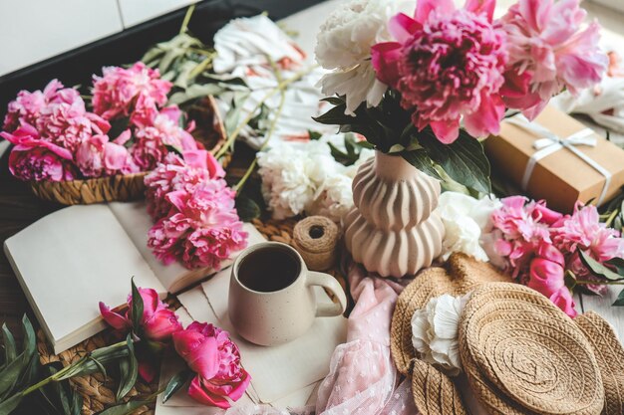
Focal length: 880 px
the wicker basket @ (136, 180) to the spool of twine @ (317, 242) dist: 25.4 centimeters.
spatial distance the ribbed ceramic vase @ (394, 217) to the white ceramic mug @ (277, 295): 16.6 centimeters.
nearest to cam (the white ceramic mug @ (277, 295)|the wicker basket @ (136, 180)): The white ceramic mug.
measured depth of point (443, 277): 104.1 centimeters.
